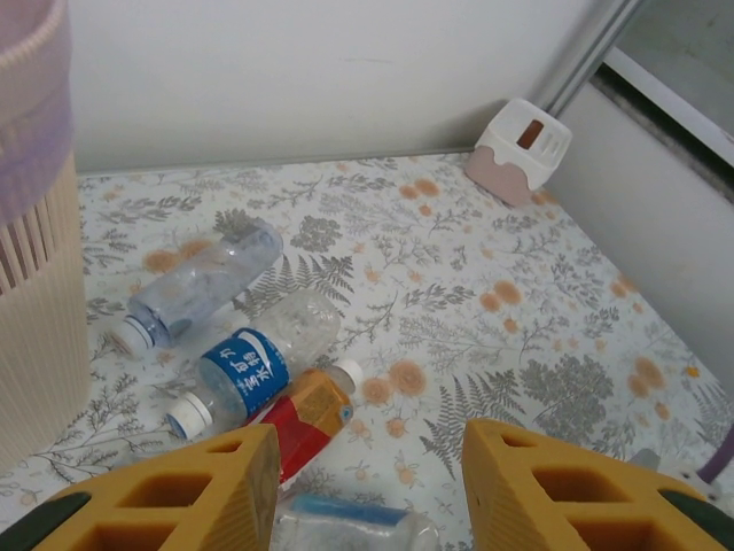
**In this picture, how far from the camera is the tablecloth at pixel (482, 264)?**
62.1cm, roughly.

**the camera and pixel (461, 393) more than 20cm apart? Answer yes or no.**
Yes

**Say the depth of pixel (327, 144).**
The camera is 69.6cm from pixel (327, 144).

